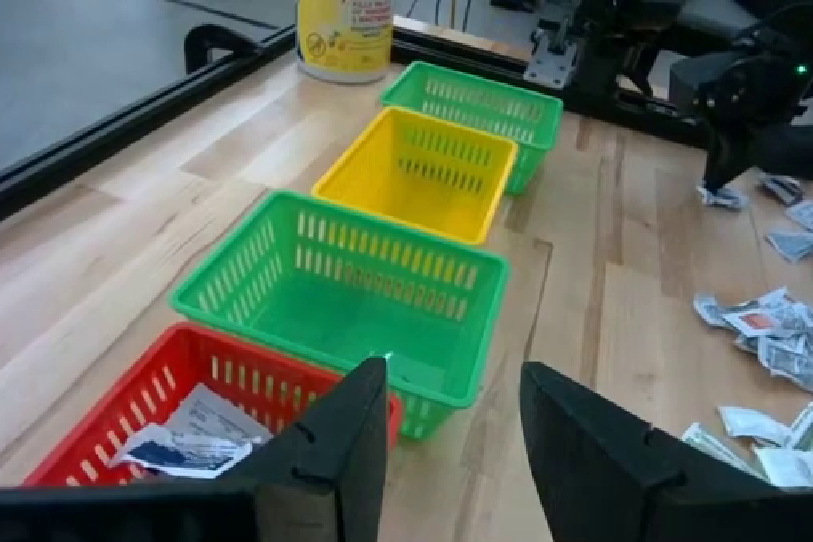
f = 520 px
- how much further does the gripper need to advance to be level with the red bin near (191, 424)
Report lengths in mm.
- The red bin near (191, 424) is 106 mm ahead.
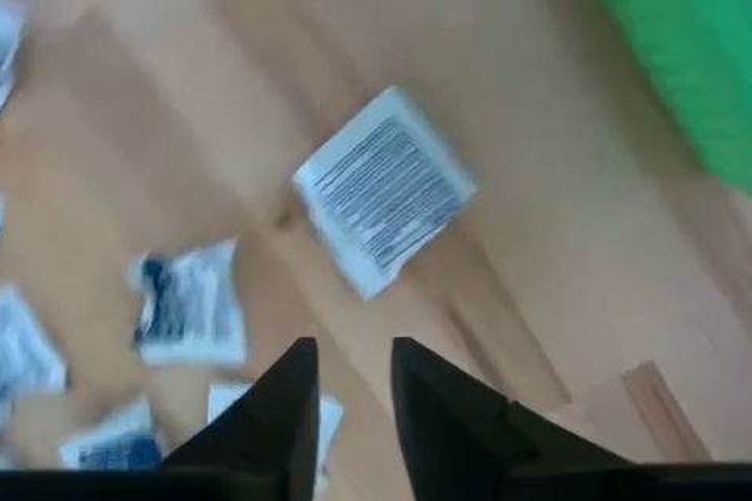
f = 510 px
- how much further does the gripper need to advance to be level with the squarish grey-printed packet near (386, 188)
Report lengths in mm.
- The squarish grey-printed packet near (386, 188) is 69 mm ahead.
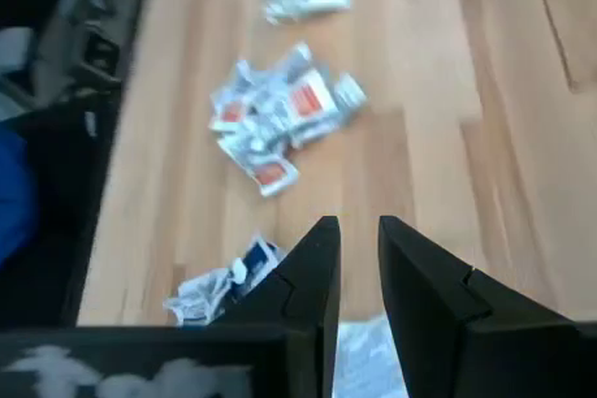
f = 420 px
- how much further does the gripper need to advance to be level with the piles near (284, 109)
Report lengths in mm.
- The piles near (284, 109) is 184 mm ahead.
